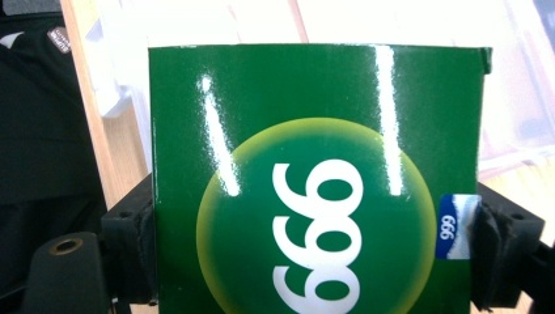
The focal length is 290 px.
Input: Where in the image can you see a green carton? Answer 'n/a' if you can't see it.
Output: 314,177
